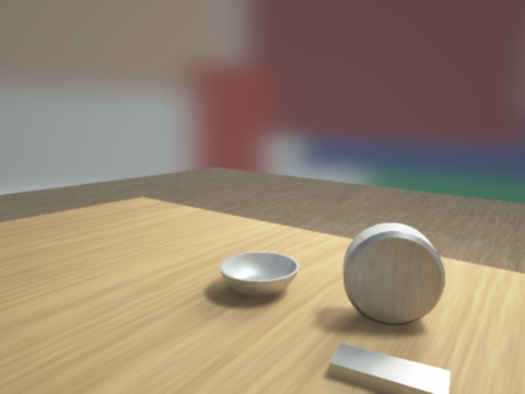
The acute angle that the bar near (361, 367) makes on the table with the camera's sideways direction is 28°.
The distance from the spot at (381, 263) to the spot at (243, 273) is 16.3 centimetres.
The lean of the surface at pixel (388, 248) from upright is 0°.
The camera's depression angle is 11°.
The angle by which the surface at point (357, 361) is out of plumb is 90°.
